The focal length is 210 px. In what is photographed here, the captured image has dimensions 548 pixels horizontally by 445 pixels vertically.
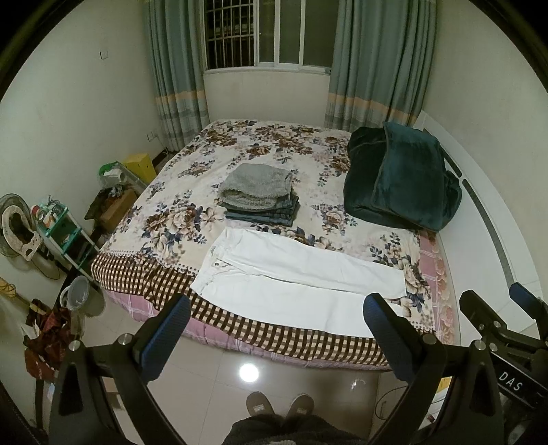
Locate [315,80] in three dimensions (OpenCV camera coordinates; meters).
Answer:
(0.363, -1.369, 1.520)

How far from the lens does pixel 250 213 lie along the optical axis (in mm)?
975

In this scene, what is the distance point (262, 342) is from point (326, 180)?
944 mm

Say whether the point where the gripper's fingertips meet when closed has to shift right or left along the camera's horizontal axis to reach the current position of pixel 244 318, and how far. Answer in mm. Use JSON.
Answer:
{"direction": "left", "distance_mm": 114}

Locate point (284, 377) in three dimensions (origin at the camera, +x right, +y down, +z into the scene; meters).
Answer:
(0.050, 0.841, 1.010)

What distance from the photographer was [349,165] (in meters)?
1.321

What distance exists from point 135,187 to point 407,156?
2.115m

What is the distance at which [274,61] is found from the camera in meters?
1.542

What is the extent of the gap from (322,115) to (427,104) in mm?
1021

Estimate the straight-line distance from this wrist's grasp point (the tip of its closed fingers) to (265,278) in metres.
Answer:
0.700

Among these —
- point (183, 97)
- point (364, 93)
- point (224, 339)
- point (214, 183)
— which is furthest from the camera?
point (183, 97)

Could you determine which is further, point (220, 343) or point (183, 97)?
point (183, 97)

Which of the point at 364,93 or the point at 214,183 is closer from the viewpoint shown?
the point at 214,183

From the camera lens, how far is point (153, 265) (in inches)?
32.12

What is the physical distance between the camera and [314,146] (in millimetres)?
1465

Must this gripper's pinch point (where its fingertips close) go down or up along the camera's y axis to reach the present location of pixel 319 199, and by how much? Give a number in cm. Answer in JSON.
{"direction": "up", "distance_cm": 21.1}

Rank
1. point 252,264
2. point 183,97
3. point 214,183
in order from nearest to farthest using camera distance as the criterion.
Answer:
point 252,264, point 214,183, point 183,97

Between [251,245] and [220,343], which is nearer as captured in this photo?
[220,343]

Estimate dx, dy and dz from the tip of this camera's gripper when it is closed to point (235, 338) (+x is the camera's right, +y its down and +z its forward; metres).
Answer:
(-0.144, 0.341, 0.540)

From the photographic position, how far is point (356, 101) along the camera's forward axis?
153.2cm

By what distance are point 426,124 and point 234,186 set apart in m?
1.625

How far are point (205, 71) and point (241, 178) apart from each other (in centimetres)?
171.6

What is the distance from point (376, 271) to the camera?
836mm

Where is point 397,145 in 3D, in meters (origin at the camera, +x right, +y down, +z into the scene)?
(0.671, -0.476, 0.956)

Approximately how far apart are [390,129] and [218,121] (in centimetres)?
151.0

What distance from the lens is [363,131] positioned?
119.6cm

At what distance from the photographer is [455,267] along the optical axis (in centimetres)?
75.7
